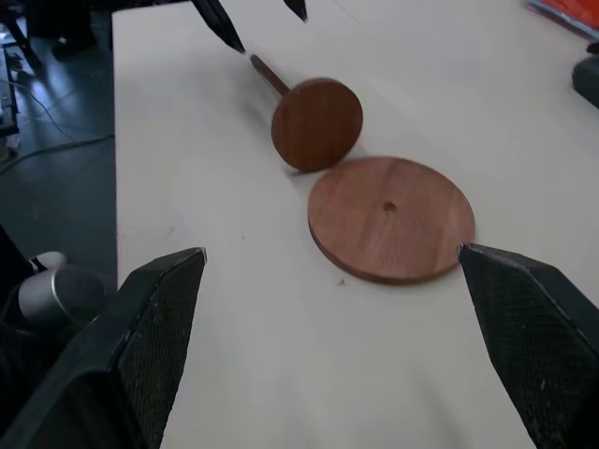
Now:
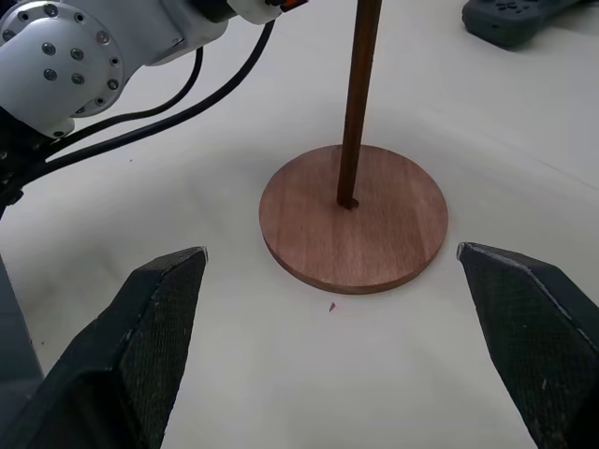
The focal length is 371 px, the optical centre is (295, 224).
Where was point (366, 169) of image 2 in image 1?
[415, 184]
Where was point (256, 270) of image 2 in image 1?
[293, 236]
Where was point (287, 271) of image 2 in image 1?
[317, 245]
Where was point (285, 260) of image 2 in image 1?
[317, 234]
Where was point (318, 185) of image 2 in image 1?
[368, 185]
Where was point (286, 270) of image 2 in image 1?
[316, 244]
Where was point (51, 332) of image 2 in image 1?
[131, 232]
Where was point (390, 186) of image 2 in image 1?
[430, 204]
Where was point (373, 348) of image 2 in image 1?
[362, 324]
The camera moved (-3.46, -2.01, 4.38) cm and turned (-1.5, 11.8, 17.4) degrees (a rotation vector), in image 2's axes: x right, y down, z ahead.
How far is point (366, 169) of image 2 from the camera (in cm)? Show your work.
In image 1: (415, 184)
Lens distortion: small
Corrected for the turn = (415, 184) rotated by (1.5, -11.8, -17.4) degrees = (318, 154)
Shift in x = 318 − 366 = -48 px
Pixels from centre = 318 − 295 = 23 px
Depth = (focal length × move right − pixels from centre × move ahead) / shift = (371 × (-3.46) − 23 × 4.38) / (-48) = (-1283.66 − 100.74) / (-48) = -1384.4 / (-48) = 28.8 cm
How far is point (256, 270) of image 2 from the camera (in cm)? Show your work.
In image 1: (293, 236)
Lens distortion: small
Corrected for the turn = (293, 236) rotated by (1.5, -11.8, -17.4) degrees = (219, 238)
Shift in x = 219 − 256 = -37 px
Pixels from centre = 219 − 295 = -76 px
Depth = (focal length × move right − pixels from centre × move ahead) / shift = (371 × (-3.46) − (-76) × 4.38) / (-37) = (-1283.66 − (-332.88)) / (-37) = -950.78 / (-37) = 25.7 cm
